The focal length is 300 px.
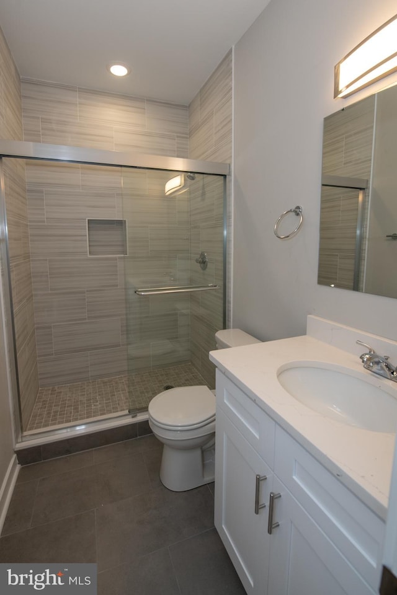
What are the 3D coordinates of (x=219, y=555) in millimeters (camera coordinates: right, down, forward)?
(92, 1138, 1331)

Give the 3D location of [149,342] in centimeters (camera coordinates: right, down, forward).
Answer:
(-38, 35, 238)

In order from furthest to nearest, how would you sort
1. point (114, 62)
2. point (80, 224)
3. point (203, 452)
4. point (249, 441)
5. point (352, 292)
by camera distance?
point (80, 224) > point (114, 62) > point (203, 452) > point (352, 292) > point (249, 441)

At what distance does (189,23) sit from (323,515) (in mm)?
2417

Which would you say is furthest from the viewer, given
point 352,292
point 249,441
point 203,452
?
point 203,452

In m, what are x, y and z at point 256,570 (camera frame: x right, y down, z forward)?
(0.19, 0.91, 1.00)

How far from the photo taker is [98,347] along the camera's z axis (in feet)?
9.58

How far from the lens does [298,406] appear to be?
0.82 meters

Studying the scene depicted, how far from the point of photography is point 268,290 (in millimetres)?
1802

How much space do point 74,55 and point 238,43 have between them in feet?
3.69

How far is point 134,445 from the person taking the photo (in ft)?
6.82

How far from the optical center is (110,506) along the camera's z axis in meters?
1.59

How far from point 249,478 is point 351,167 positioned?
122 cm

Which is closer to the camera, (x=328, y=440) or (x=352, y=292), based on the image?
(x=328, y=440)

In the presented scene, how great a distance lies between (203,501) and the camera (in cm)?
162

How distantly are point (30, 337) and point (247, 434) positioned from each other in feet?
7.02

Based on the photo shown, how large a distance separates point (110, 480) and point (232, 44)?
2867 millimetres

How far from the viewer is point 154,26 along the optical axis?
181 centimetres

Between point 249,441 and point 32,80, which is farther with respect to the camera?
point 32,80

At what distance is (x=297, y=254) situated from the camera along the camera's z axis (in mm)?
1542

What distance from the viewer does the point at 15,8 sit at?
1657 mm

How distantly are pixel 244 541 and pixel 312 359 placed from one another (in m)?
0.69

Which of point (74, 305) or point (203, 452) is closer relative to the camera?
point (203, 452)
